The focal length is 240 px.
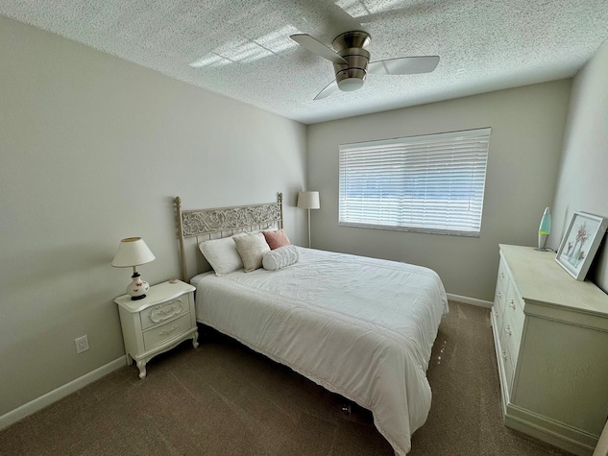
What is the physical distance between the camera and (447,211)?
3.16 metres

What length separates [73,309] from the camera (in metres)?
1.88

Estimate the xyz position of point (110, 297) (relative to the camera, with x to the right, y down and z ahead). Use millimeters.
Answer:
(-1627, 584, 2061)

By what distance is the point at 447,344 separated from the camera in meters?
2.39

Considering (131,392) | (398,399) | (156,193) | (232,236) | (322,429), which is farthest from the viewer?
(232,236)

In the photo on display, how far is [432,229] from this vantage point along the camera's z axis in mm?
3267

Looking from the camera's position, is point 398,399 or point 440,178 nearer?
point 398,399

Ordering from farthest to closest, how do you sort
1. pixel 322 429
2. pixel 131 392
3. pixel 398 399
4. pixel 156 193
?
pixel 156 193 → pixel 131 392 → pixel 322 429 → pixel 398 399

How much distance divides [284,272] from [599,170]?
2.58 m

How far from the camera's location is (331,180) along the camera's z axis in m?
4.08

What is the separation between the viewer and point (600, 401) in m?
1.29

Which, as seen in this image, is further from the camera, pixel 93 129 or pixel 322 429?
pixel 93 129

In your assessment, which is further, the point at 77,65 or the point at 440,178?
the point at 440,178

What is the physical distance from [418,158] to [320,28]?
2.21 metres

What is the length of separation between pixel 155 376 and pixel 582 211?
3.65 meters

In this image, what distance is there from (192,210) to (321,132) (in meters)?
2.50

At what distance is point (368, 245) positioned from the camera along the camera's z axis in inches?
151

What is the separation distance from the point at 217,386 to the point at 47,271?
1.49 metres

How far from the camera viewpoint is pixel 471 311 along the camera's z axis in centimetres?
297

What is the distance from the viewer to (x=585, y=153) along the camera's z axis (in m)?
1.94

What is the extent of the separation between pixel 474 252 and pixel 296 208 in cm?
258

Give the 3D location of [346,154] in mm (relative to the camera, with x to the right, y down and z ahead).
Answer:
(673, -1173, 3876)

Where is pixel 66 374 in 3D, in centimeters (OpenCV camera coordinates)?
(-181, 112, 187)
